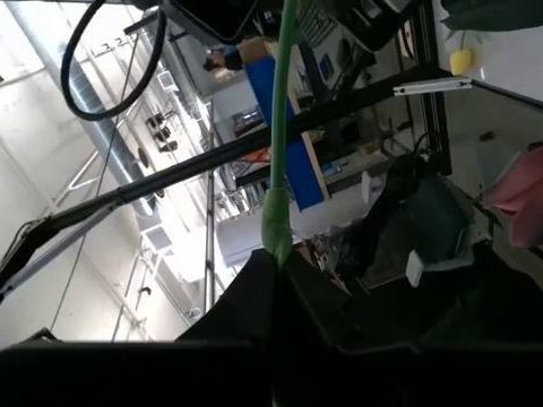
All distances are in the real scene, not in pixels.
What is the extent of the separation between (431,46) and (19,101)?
10.886 ft

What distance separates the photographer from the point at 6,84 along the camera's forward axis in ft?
9.328

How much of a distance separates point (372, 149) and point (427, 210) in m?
1.202

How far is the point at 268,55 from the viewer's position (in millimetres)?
2509

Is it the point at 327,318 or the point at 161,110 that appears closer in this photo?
the point at 327,318

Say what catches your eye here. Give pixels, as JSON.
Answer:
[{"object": "green stem", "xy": [274, 231]}]

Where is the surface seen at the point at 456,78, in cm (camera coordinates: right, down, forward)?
(36.7, -25.0, 76.3)

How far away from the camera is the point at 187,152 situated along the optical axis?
561.1cm

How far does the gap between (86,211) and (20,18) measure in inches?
124.82

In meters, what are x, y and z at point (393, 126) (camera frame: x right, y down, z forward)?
(1.070, -0.688, 3.360)

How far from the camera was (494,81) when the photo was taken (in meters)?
0.678

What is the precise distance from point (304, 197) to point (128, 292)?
211.2 cm

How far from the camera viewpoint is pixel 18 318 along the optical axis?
7.663 feet

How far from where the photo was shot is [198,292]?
15.455 ft

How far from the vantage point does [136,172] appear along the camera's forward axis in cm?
390.8

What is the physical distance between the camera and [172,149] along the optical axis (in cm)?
529.4

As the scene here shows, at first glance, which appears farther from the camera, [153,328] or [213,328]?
[153,328]

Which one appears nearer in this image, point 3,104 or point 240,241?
point 3,104
